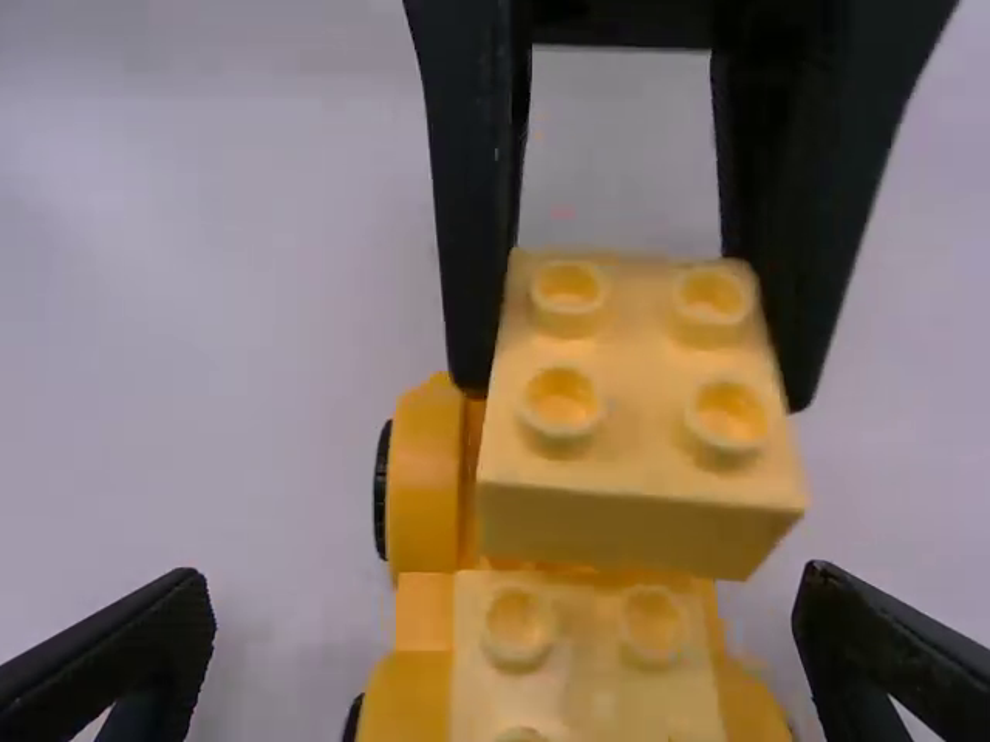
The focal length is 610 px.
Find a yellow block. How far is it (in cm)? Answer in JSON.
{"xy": [638, 447], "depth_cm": 6.5}
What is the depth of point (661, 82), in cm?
24.0
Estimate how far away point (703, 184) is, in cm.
19.8
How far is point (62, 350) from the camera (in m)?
0.152
